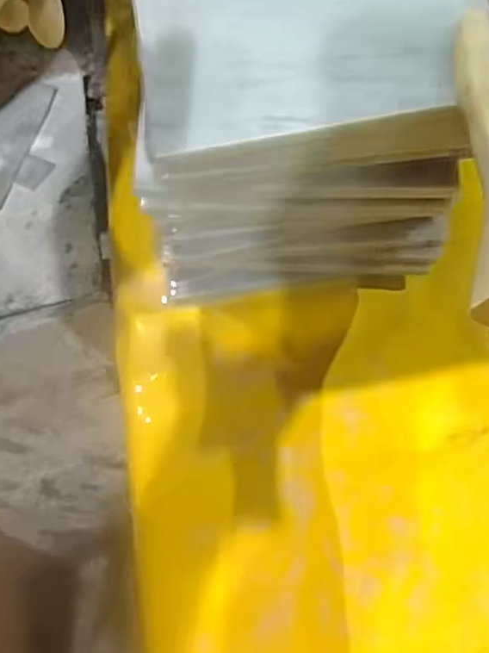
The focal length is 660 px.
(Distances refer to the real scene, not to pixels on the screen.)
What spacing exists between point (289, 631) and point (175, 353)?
0.206 metres

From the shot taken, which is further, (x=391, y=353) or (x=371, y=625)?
(x=391, y=353)

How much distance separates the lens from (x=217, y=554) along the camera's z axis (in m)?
0.440

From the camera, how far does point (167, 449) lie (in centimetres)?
46.8

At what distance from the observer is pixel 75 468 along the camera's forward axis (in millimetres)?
840

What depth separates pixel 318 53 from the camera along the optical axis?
352mm

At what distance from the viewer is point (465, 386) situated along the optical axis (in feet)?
1.523

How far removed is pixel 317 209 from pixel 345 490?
7.86 inches

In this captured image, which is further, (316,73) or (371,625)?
(371,625)

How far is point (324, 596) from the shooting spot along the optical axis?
43.2 centimetres

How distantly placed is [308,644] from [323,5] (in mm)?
386

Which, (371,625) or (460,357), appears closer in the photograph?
(371,625)

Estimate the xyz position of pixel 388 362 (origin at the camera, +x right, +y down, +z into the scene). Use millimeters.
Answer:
(105, 26, 482)

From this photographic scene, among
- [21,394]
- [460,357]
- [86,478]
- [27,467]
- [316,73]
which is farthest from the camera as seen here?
[86,478]

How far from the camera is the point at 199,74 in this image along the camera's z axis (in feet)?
1.144

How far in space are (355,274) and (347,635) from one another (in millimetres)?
255

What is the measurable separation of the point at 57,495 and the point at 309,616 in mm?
526

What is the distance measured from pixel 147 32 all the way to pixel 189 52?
0.097ft

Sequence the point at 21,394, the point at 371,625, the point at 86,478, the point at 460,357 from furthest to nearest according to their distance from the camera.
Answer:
the point at 86,478 > the point at 21,394 > the point at 460,357 > the point at 371,625

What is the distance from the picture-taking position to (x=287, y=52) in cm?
35.3

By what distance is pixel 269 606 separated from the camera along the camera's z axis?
1.411 ft

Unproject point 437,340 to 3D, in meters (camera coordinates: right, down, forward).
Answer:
(0.141, 0.011, 0.483)

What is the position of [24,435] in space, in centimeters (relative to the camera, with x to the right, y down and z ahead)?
(-24.4, 12.1, 71.8)
